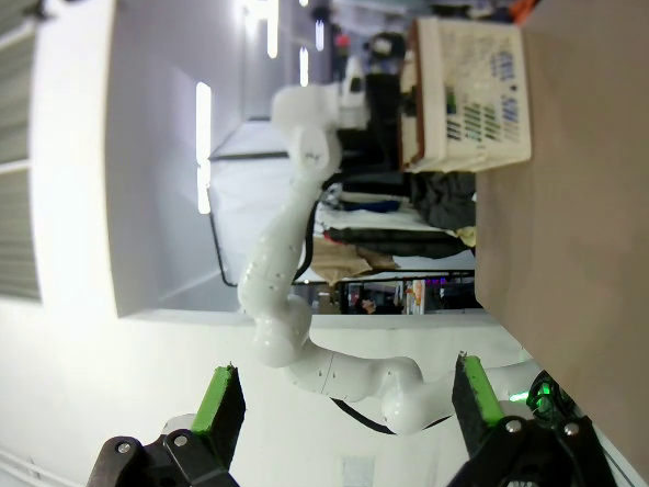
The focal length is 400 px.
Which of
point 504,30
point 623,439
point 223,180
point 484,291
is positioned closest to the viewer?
point 623,439

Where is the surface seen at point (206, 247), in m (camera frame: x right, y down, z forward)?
(-0.834, 0.027, 2.727)

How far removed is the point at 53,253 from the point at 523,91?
2.10 meters

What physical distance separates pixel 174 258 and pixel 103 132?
95.9 centimetres

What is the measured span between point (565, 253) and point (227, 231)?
83.40 inches

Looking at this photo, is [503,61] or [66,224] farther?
[66,224]

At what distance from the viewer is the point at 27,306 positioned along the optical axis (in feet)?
5.73

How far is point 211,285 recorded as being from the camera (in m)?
2.67

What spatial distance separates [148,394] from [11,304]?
3.224 feet

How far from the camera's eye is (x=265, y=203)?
2328mm

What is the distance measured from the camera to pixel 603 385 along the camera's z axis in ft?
1.24

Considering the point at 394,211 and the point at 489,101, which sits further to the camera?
the point at 394,211

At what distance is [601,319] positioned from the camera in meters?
0.40

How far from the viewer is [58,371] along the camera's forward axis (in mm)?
1778

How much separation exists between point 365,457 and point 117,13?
9.274ft

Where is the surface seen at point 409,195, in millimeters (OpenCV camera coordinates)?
(438, -247, 2010)

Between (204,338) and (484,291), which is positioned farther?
(204,338)

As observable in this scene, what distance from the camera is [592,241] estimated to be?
0.43 metres

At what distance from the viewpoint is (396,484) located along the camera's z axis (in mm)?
1964

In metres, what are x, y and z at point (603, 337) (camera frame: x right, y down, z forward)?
(0.342, 0.115, 0.395)

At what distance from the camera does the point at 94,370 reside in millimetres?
1768

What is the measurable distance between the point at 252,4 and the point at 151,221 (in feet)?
7.06

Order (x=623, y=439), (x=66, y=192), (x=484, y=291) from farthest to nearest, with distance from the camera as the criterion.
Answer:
1. (x=66, y=192)
2. (x=484, y=291)
3. (x=623, y=439)
